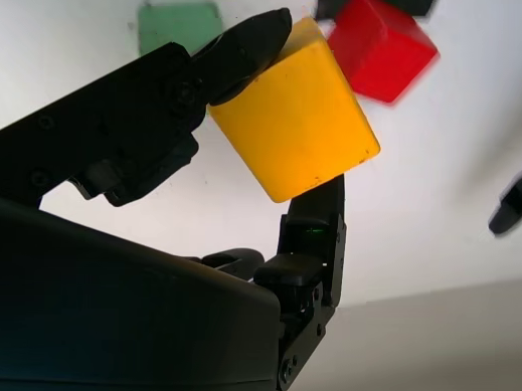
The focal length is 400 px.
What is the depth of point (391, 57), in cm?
23.2
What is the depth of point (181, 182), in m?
0.36
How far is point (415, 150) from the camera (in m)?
0.39
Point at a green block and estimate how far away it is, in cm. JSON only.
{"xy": [189, 24], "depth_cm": 22.1}
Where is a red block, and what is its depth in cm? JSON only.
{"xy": [381, 48], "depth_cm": 22.6}
